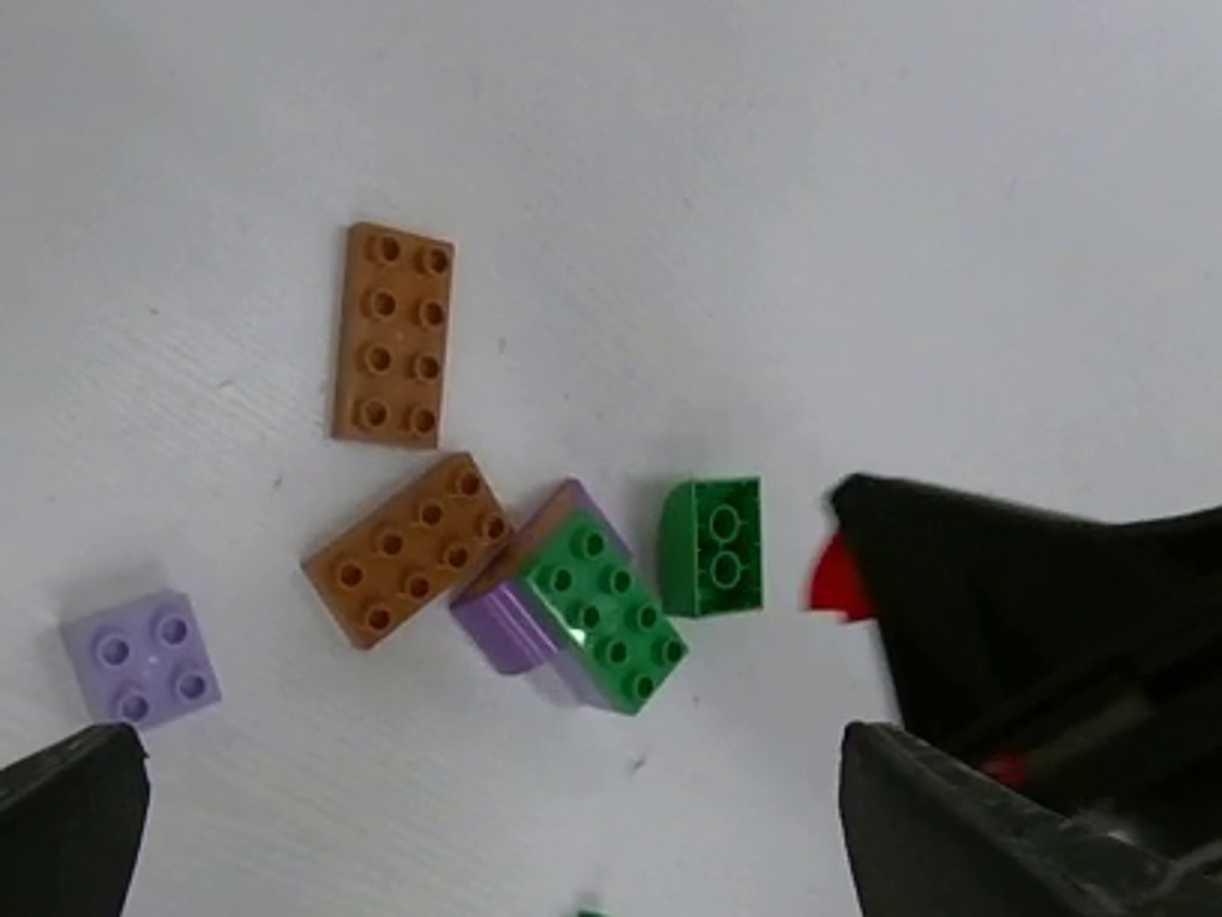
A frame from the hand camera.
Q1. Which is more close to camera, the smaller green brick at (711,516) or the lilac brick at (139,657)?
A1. The lilac brick.

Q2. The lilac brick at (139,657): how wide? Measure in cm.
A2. 3.3 cm.

